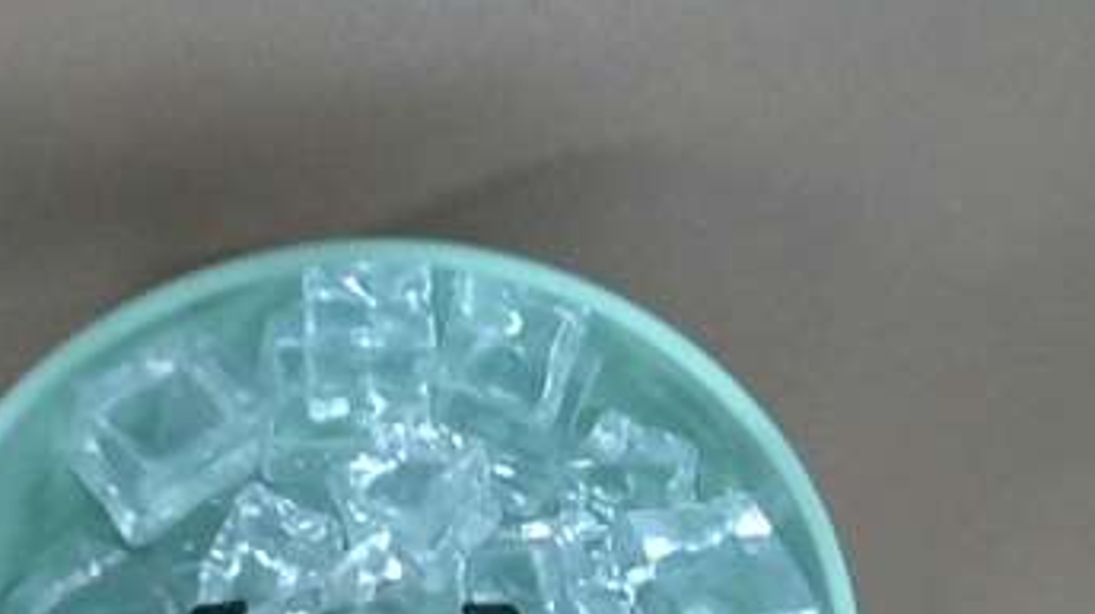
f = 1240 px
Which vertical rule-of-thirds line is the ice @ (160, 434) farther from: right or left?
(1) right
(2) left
(1)
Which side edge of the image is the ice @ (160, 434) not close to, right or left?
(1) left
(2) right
(2)
